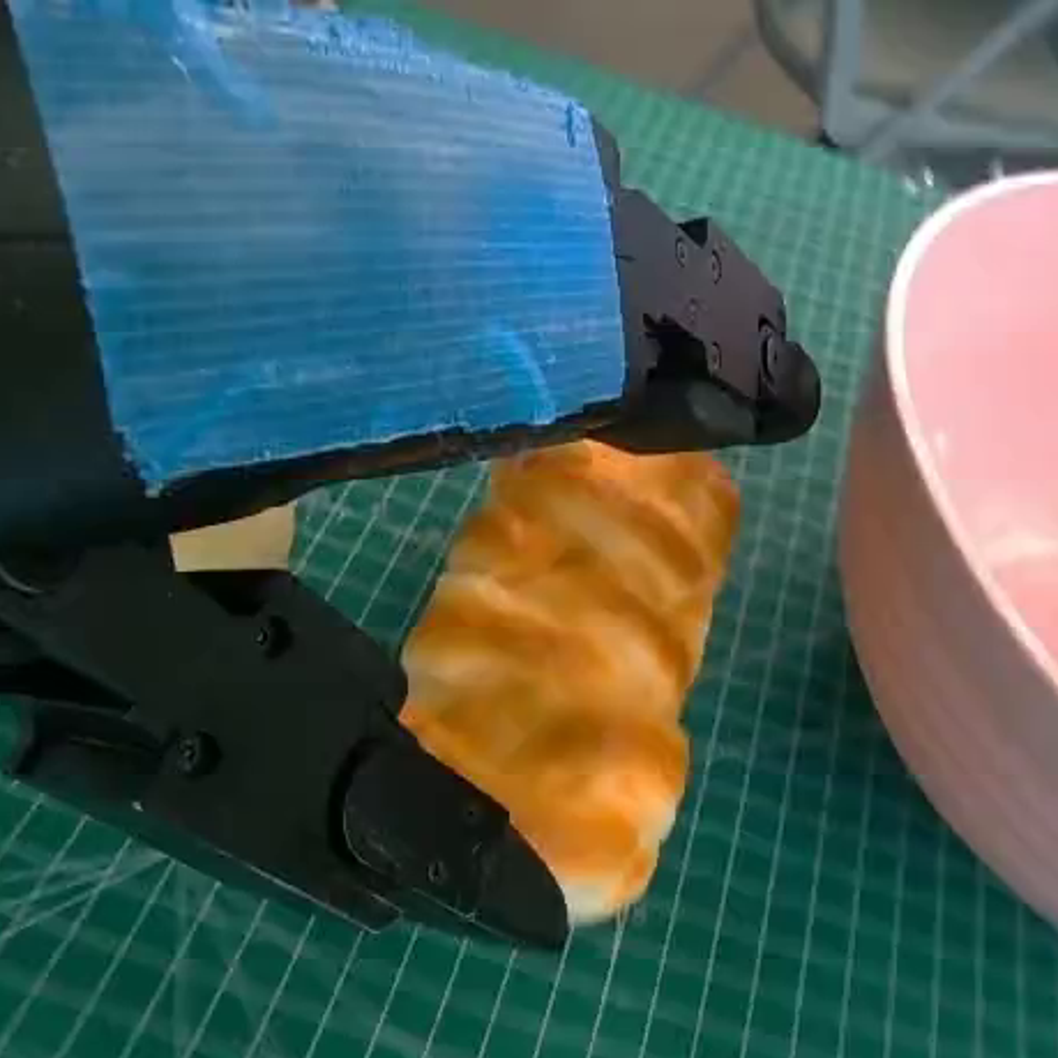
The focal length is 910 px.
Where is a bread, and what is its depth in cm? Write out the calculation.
Position in the image: (572, 648)
Edge pixels: (406, 640), (686, 697)
Apparent size = √((686 - 406)² + (697 - 640)²) = 286 px
True size ≈ 5.5 cm
Depth = focal length × true size / apparent size = 910 × 5.5 / 286 = 17.5 cm
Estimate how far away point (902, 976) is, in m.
0.192
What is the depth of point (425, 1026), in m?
0.168
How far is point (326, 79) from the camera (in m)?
0.061
